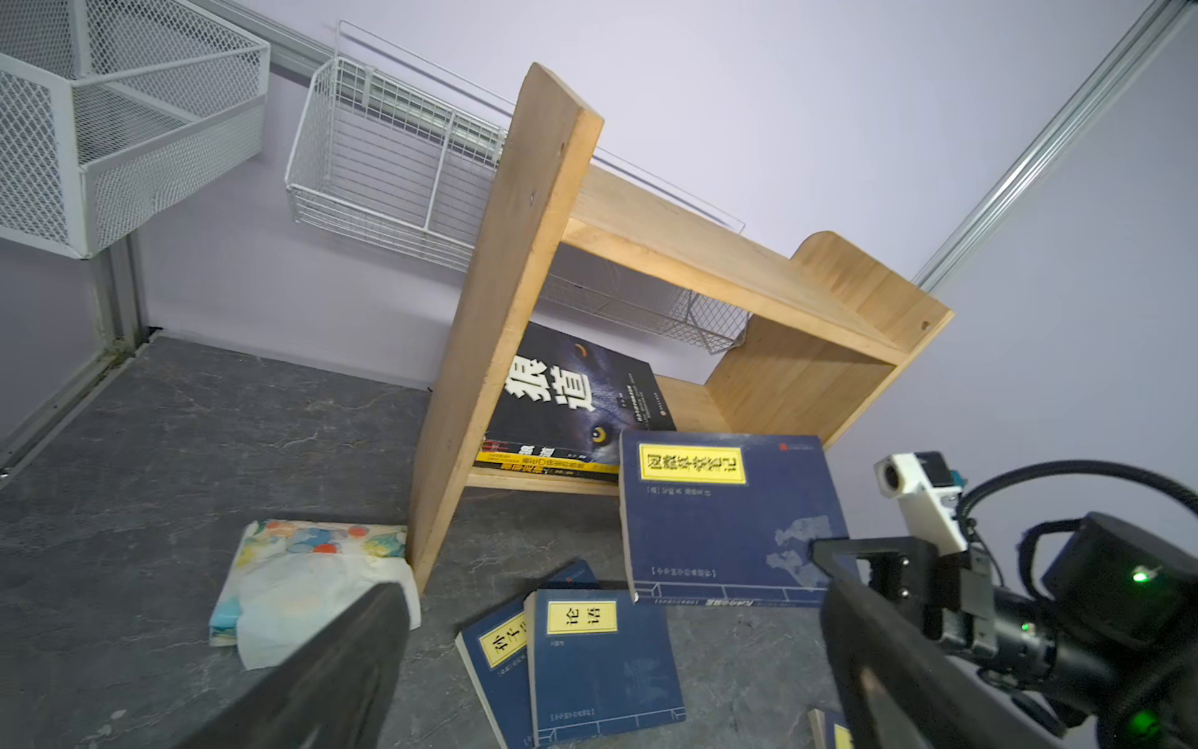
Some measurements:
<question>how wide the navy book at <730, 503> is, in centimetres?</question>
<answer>18.3 cm</answer>
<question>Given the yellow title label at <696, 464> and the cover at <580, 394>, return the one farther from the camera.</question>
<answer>The cover</answer>
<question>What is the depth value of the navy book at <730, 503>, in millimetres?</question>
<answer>348 mm</answer>
